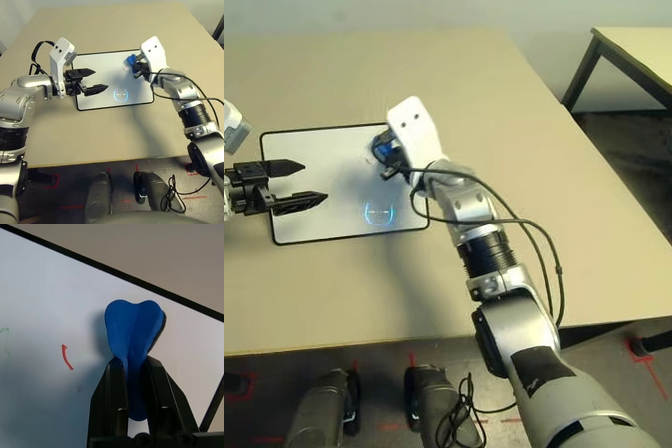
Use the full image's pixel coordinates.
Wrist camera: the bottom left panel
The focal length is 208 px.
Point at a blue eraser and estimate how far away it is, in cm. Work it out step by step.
Pixel: (133, 337)
Endpoints: (135, 303), (135, 420)
Size in pixels = 420 - 303 = 117 px
Actual size ≈ 7.9 cm
Depth = focal length × actual size / size in pixels = 208 × 7.9 / 117 = 14.0 cm
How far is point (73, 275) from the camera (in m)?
0.205
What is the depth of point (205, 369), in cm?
17.7
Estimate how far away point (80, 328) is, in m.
0.192
